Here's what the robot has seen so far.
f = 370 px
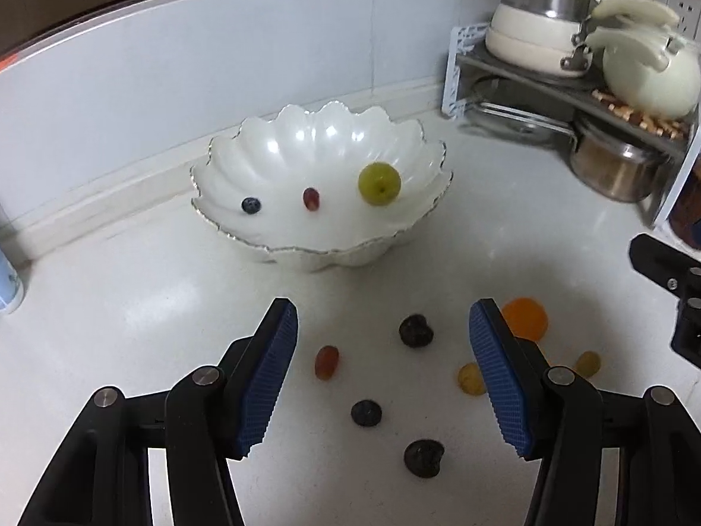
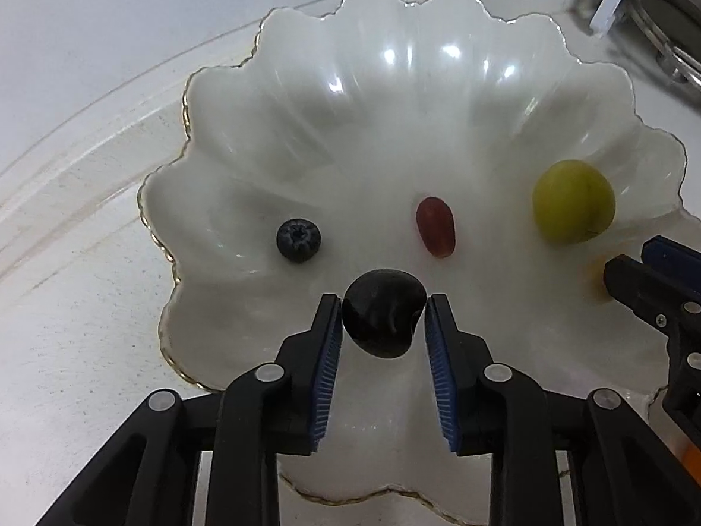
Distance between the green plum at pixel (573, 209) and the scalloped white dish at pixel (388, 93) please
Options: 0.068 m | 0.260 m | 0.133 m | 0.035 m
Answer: 0.133 m
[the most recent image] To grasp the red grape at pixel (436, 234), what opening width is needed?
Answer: 0.020 m.
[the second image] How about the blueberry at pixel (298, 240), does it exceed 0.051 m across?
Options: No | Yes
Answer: No
